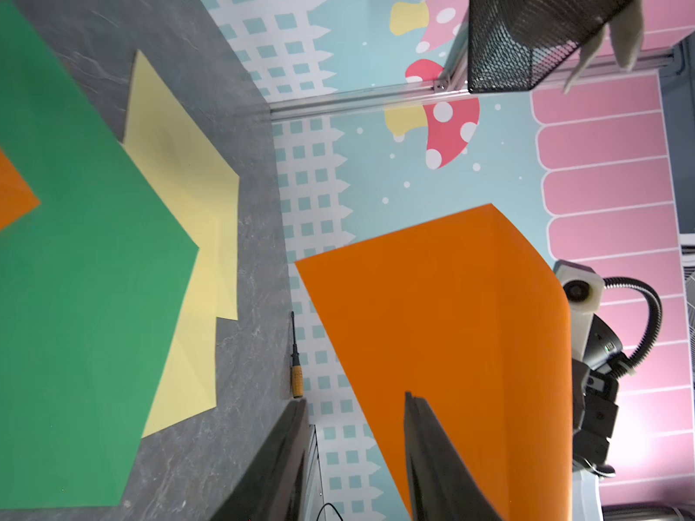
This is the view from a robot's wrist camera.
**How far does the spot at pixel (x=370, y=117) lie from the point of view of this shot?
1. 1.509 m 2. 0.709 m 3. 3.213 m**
2

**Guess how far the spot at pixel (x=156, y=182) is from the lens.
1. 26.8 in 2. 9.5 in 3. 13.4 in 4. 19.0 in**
2

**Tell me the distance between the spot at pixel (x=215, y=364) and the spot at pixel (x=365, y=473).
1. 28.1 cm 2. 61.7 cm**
2

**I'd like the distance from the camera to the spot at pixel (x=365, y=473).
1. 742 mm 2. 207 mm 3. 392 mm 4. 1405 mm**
1

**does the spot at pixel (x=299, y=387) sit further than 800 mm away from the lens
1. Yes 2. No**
2

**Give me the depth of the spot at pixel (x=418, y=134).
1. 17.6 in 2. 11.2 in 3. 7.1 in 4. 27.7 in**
4

